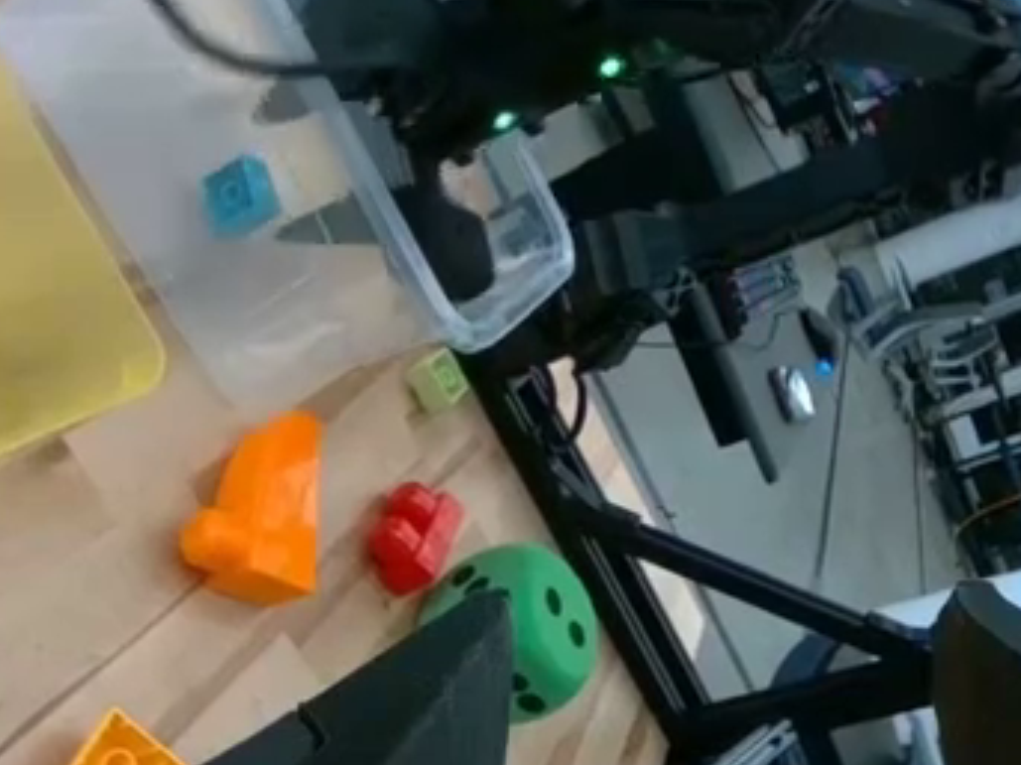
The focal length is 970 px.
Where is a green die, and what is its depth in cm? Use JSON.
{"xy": [549, 671], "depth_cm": 53.6}
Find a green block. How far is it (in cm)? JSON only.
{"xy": [436, 376], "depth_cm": 63.8}
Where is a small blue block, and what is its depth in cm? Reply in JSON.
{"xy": [239, 191], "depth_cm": 44.1}
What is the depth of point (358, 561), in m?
0.539
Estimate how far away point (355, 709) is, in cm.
7.6
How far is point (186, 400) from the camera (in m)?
0.467
